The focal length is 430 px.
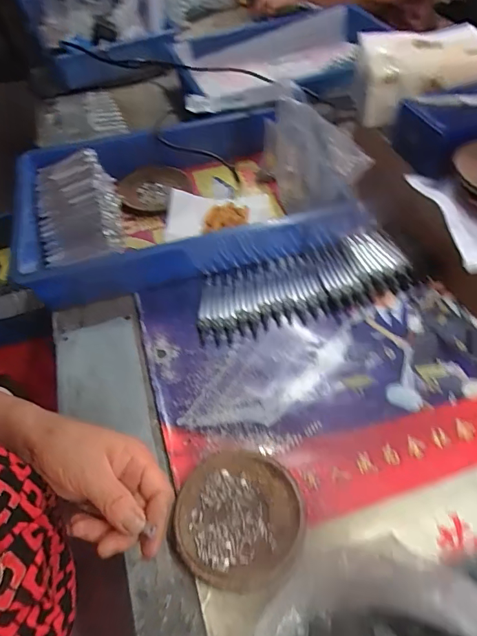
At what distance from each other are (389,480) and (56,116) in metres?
0.834

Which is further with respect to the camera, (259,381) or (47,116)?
(47,116)

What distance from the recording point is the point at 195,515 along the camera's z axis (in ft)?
1.292

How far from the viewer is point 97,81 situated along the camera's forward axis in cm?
84.9

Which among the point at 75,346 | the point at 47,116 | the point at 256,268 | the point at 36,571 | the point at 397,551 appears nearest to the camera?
the point at 36,571

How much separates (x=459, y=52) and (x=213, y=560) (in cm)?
63.1

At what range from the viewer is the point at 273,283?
1.842ft

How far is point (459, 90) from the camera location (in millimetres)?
515

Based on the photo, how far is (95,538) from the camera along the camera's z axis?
31.3 cm

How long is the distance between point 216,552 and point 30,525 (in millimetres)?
159

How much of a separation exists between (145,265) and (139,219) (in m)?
0.139

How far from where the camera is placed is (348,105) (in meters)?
0.707

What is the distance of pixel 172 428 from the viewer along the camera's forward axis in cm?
45.1

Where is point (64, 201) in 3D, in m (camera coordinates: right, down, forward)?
(-0.237, -0.159, 0.593)

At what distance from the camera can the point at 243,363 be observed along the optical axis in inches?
19.67

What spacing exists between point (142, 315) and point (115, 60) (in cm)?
54.7

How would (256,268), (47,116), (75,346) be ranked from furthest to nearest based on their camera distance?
(47,116) → (256,268) → (75,346)

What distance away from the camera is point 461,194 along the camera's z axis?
18.47 inches

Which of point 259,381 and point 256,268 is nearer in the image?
point 259,381

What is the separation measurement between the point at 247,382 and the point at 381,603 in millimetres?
237

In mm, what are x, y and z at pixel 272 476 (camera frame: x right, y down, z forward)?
(32, 149, 407)

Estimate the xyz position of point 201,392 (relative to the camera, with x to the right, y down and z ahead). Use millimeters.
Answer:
(-40, 82, 481)

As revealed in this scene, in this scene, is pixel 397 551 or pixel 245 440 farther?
pixel 245 440
